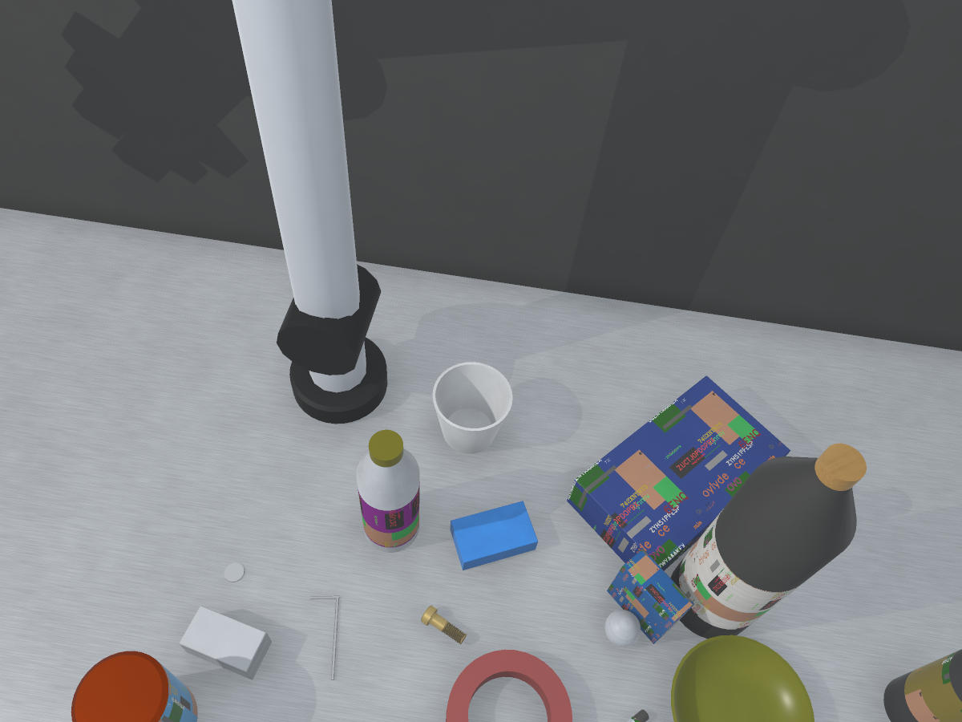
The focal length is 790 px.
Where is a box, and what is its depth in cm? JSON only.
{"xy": [649, 595], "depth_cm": 73.9}
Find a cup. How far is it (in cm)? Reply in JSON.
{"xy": [471, 405], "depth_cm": 91.8}
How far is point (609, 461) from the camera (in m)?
0.836
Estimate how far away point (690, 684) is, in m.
0.762
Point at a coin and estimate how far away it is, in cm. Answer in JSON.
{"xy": [234, 572], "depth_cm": 80.0}
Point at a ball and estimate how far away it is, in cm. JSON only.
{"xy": [622, 628], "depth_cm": 76.3}
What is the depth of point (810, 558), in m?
0.602
